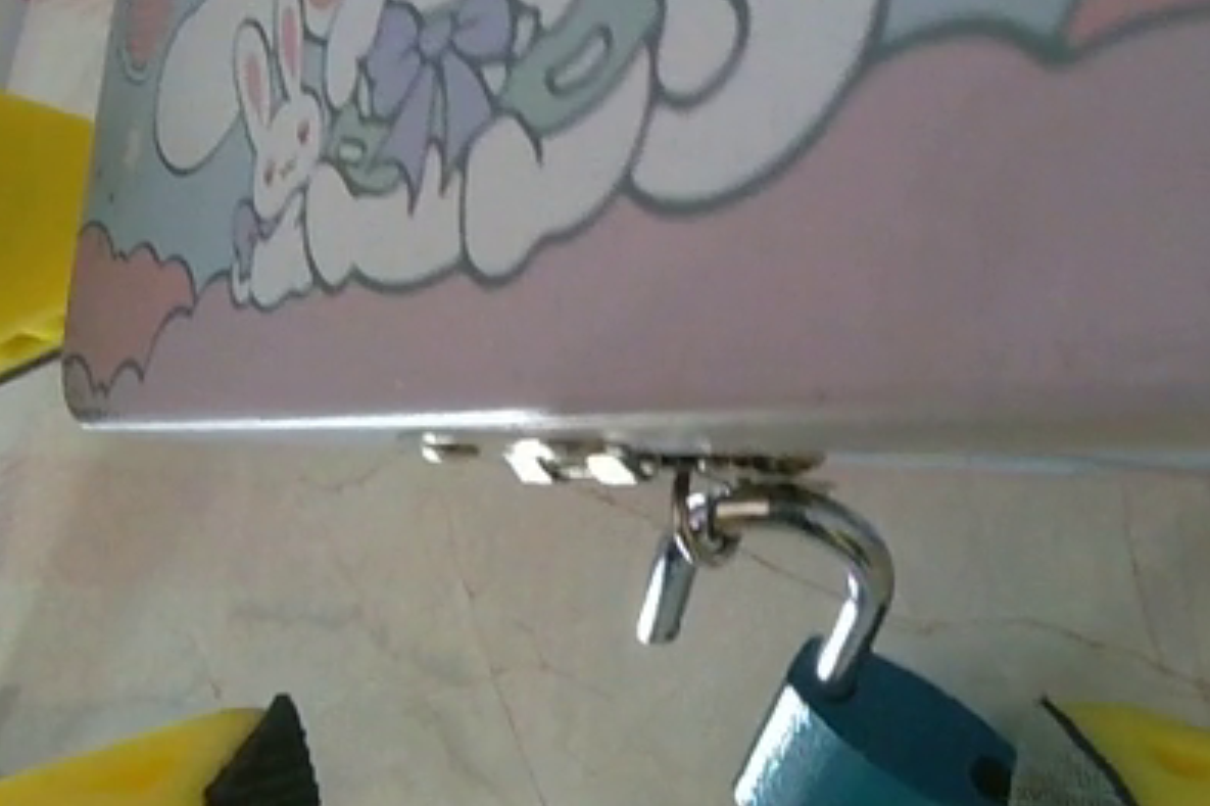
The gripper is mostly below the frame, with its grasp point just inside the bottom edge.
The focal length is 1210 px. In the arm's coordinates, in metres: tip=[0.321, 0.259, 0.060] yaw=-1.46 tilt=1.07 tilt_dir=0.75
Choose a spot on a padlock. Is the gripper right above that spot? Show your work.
Padlock: pixel (877, 795)
Spot straight below the gripper: (922, 753)
Offset right in the picture ≈ -0.004 m
Offset up in the picture ≈ -0.004 m
Picture right, in the arm's axes = (cos(yaw), sin(yaw)) = (cos(-1.46), sin(-1.46)) = (0.111, -0.994)
Picture up, in the arm's axes = (-sin(yaw), cos(yaw)) = (0.994, 0.111)
Move = offset right × picture right + offset up × picture up = -0.004 × (0.111, -0.994) + (-0.004) × (0.994, 0.111) = (-0.004, 0.004) m
Target = tip + move = (0.321, 0.259) + (-0.004, 0.004) = (0.317, 0.263) m
Length of the move = √((-0.004)² + 0.004²) = 0.006 m
Lined up (within 0.02 m)? 0.006 < 0.02, so yes
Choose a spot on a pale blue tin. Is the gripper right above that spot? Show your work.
Pale blue tin: pixel (1052, 35)
Spot straight below the gripper: (922, 753)
Offset right in the picture ≈ 0.053 m
Offset up in the picture ≈ 0.029 m
Picture right, in the arm's axes = (cos(yaw), sin(yaw)) = (cos(-1.46), sin(-1.46)) = (0.111, -0.994)
Picture up, in the arm's axes = (-sin(yaw), cos(yaw)) = (0.994, 0.111)
Move = offset right × picture right + offset up × picture up = 0.053 × (0.111, -0.994) + 0.029 × (0.994, 0.111) = (0.035, -0.049) m
Target = tip + move = (0.321, 0.259) + (0.035, -0.049) = (0.356, 0.210) m
Length of the move = √(0.035² + (-0.049)²) = 0.060 m
Lined up (within 0.02 m)? 0.060 ≥ 0.02, so no
